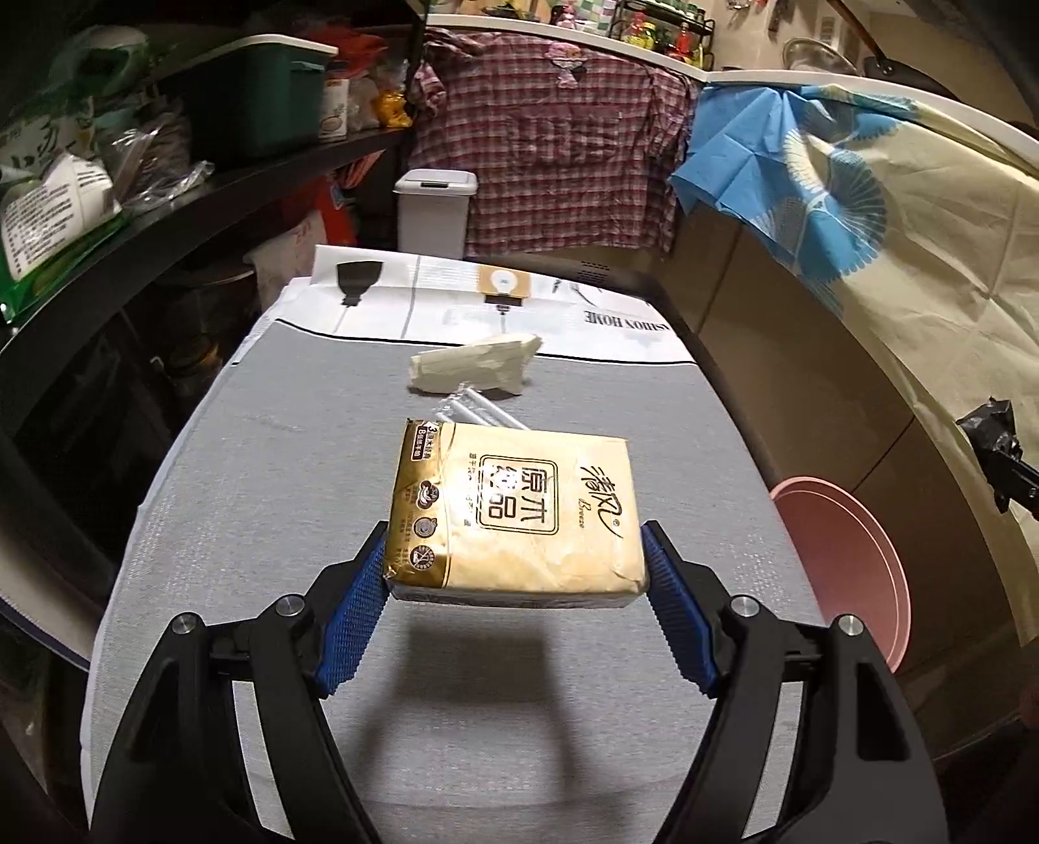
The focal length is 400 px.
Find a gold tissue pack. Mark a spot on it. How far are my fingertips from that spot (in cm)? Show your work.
Where the fingertips would meet: at (519, 526), depth: about 13.1 cm
Gold tissue pack: at (499, 517), depth: about 10.4 cm
Ahead = object depth - fingertip depth = 10.4 - 13.1 = -2.7 cm
Right of the fingertips: about -0.5 cm
Down from the fingertips: about -1.0 cm
Total distance = sqrt(ahead^2 + right^2 + down^2) = sqrt((-2.7)^2 + (-0.5)^2 + (-1.0)^2) = 2.9 cm
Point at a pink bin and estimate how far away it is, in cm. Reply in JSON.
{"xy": [845, 552], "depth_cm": 35.5}
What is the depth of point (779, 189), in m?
0.53
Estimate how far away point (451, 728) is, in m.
0.14
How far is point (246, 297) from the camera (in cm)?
43.4
